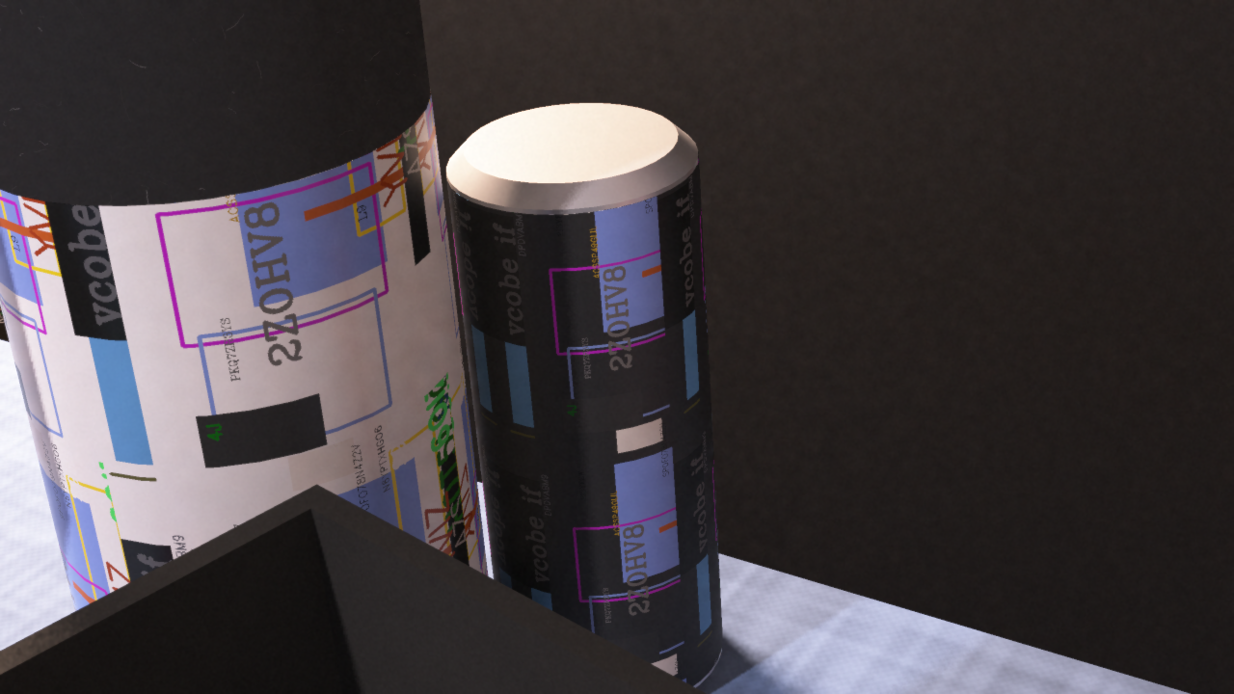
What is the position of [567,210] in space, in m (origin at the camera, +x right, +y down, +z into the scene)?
(-0.010, -0.027, 0.371)

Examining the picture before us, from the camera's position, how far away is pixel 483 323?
1.290 ft

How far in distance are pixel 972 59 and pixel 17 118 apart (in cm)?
34.5

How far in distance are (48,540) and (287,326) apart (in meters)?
0.214

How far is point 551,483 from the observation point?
402 millimetres

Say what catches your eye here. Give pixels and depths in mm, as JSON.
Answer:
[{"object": "can", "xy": [594, 372], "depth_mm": 388}]

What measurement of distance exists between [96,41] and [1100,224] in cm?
36.6

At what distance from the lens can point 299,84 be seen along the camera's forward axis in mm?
321

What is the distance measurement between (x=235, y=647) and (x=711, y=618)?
16.4 cm

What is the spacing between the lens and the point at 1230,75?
544 millimetres

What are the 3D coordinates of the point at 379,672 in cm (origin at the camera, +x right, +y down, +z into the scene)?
(-3.8, 5.2, 30.2)

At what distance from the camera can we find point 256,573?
29.3cm

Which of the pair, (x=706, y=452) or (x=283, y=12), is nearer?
(x=283, y=12)

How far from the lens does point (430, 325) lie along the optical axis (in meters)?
0.364

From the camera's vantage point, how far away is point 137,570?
0.361m

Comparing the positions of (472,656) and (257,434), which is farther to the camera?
(257,434)

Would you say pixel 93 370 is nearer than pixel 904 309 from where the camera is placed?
Yes

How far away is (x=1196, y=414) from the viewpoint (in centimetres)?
59.7
